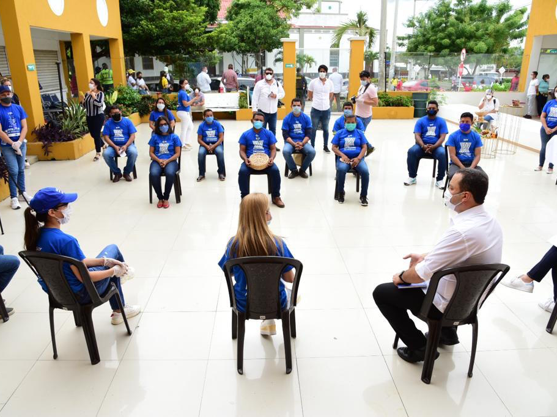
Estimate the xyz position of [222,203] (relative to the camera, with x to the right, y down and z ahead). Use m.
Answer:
(-0.86, -0.08, 6.84)

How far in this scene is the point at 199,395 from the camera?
2.94m

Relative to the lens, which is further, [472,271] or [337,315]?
[337,315]

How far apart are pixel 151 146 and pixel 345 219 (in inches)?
124

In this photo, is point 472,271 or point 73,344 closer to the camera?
point 472,271

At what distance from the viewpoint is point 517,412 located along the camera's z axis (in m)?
2.83

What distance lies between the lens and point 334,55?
50.8 ft

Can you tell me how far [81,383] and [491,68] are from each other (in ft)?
61.3

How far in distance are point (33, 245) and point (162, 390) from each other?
1.30 m

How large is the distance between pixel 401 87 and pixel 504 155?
792cm

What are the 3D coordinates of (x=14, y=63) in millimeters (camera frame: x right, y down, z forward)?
(-5360, -2959, 8985)

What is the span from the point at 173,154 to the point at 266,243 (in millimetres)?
4452

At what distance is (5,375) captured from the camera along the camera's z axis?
123 inches

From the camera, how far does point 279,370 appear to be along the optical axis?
3.18 meters

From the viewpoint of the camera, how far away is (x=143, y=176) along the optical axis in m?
8.42

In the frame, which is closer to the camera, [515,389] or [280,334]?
[515,389]

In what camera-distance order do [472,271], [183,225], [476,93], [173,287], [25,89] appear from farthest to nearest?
1. [476,93]
2. [25,89]
3. [183,225]
4. [173,287]
5. [472,271]

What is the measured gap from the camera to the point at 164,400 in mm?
2898

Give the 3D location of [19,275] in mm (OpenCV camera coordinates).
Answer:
(-2695, 693, 4594)

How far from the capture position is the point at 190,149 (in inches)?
417

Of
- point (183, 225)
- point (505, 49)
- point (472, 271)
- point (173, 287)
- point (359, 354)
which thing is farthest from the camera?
point (505, 49)

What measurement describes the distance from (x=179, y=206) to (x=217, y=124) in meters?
2.02

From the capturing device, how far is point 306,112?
1602 cm
